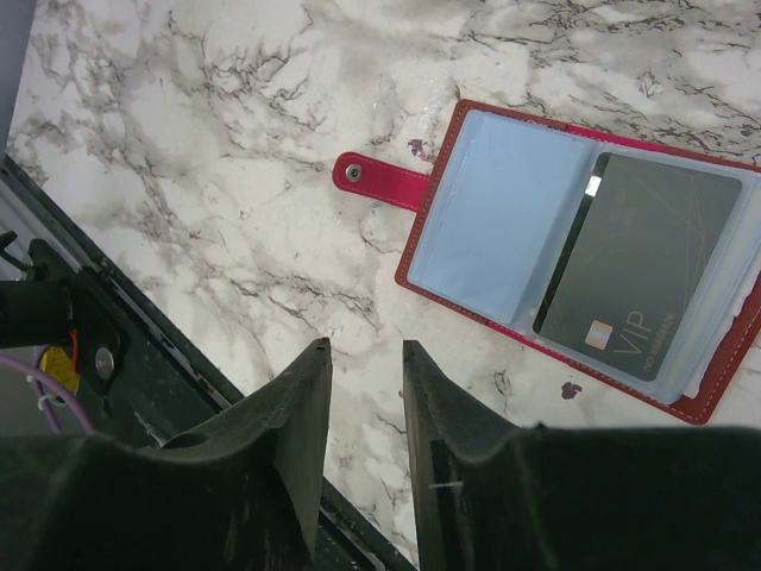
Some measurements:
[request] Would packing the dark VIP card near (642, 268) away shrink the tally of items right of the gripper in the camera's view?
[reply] Yes.
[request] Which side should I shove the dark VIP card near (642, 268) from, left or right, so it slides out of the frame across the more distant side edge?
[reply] Right.
